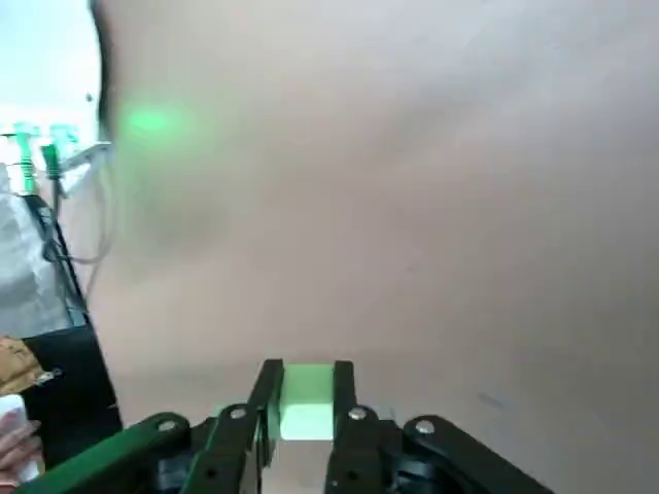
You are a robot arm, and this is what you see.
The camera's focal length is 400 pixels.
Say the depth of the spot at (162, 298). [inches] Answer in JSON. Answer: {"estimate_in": 16.9}
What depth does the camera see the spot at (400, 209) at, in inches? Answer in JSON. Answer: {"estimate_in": 9.6}
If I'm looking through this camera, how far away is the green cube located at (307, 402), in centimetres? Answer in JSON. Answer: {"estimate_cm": 13.5}
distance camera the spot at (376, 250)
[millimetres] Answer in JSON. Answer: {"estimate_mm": 257}
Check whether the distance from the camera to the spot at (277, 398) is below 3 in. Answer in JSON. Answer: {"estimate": false}
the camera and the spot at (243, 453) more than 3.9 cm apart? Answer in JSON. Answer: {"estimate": true}
